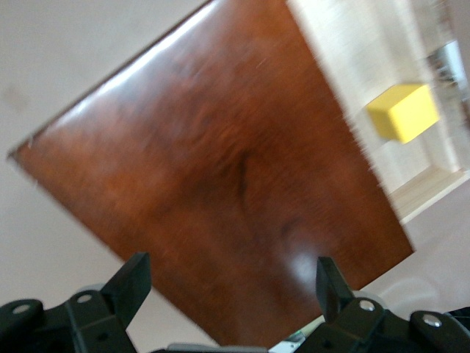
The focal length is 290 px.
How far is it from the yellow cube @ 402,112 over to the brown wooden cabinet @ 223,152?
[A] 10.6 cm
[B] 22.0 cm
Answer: B
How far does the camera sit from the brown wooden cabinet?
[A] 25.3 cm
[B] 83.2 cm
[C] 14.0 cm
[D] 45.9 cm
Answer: A
